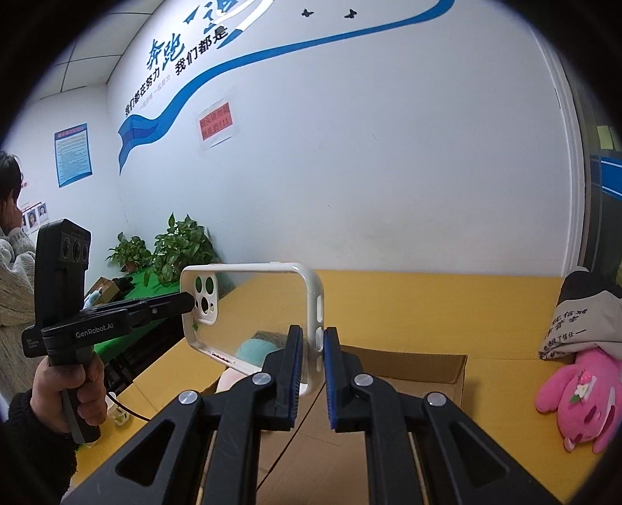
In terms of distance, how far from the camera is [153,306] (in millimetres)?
166

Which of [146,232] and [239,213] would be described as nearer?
[239,213]

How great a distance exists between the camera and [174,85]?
901 mm

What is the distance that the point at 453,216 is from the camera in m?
0.669

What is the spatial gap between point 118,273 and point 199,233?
1332 millimetres

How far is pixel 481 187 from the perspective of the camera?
58.1 centimetres

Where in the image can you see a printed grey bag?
[579, 315]

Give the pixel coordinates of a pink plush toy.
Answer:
(579, 404)

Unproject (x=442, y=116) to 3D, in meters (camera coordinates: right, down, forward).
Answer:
(0.396, -0.466, 0.542)

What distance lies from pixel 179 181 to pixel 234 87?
2.218 feet

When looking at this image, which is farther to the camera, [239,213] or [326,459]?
[239,213]

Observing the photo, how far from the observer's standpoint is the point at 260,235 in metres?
1.096

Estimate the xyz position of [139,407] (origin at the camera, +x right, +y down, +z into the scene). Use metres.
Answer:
(-0.450, 0.360, 0.419)

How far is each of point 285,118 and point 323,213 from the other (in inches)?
16.03

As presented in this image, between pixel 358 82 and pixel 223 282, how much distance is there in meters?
0.787

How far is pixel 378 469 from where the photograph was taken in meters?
0.044

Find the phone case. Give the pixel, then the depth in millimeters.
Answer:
(248, 306), 174 millimeters

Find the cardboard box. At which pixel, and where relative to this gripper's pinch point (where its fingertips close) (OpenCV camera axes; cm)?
(420,368), offset (19.2, 14.2, 24.3)

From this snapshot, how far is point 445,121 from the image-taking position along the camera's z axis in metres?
0.546

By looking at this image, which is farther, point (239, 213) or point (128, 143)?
point (128, 143)

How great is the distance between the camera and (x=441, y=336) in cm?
49.3
